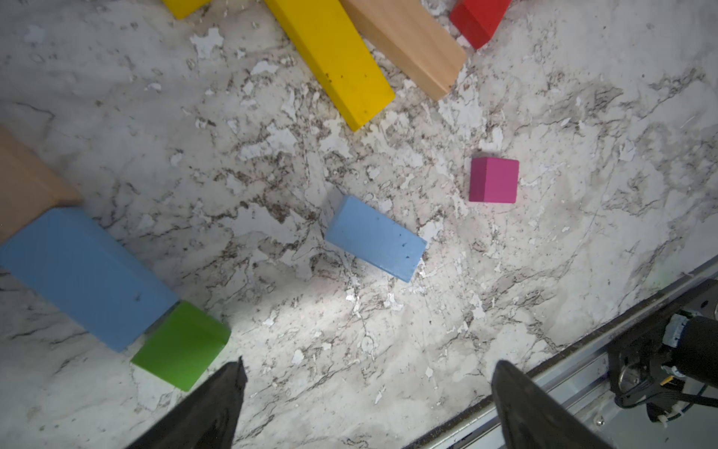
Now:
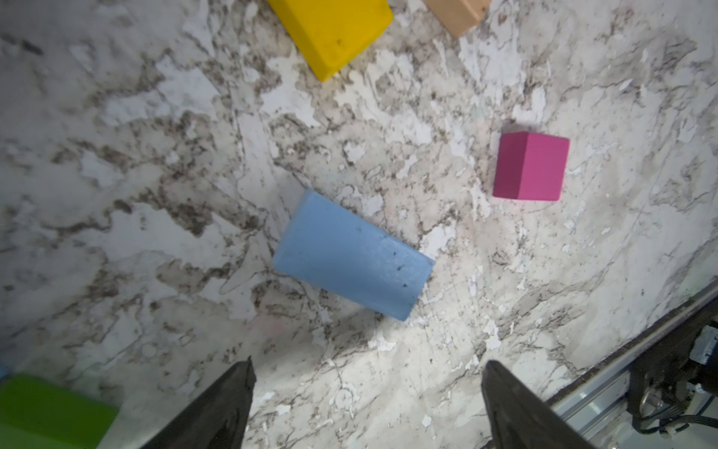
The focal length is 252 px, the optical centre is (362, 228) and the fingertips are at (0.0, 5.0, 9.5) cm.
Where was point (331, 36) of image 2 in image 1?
[361, 109]
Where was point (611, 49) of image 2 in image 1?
[549, 98]
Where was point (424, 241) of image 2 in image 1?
[421, 232]
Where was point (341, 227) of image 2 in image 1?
[367, 217]
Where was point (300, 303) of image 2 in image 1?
[339, 270]
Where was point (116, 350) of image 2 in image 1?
[232, 292]
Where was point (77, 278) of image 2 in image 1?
[217, 245]
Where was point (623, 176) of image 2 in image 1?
[574, 187]
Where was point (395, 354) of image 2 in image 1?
[403, 314]
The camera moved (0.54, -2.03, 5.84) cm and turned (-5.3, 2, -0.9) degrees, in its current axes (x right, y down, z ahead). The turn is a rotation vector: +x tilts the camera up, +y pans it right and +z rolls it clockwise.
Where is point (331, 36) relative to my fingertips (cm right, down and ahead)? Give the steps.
Match in image 1: (361, 109)
Lens distortion: small
Corrected for the turn = (361, 109) rotated by (5.3, -2, 0.9) degrees = (354, 79)
Disparity in y = 79 - 36 = 43 px
Pixels from centre = 79 - 228 = -149 px
Depth = (focal length · move down - pixels from centre · move ahead) / disparity = (252 · (-2.03) - (-149) · 5.84) / 43 = (-511.56 - (-870.16)) / 43 = 358.6 / 43 = 8.3 cm
Right of the camera ≈ -1.0 cm
Down from the camera ≈ -6.0 cm
Offset = (right, down, depth) - fingertips = (-1.0, -6.0, 8.3) - (0.0, 5.0, 9.5) = (-1.0, -11.0, -1.2) cm
Between the fingers? no
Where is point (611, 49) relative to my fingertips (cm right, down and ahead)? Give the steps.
Match in image 1: (549, 98)
Lens distortion: small
Corrected for the turn = (549, 98) rotated by (5.3, -2, 0.9) degrees = (547, 74)
Disparity in x = 547 - 611 = -64 px
Pixels from centre = 547 - 362 = 185 px
Depth = (focal length · move right - pixels from centre · move ahead) / disparity = (252 · 0.54 - 185 · 5.84) / (-64) = (136.08 - 1080.4) / (-64) = -944.32 / (-64) = 14.8 cm
Right of the camera ≈ 14.7 cm
Down from the camera ≈ -10.0 cm
Offset = (right, down, depth) - fingertips = (14.7, -10.0, 14.8) - (0.0, 5.0, 9.5) = (14.7, -15.0, 5.3) cm
Between the fingers? no
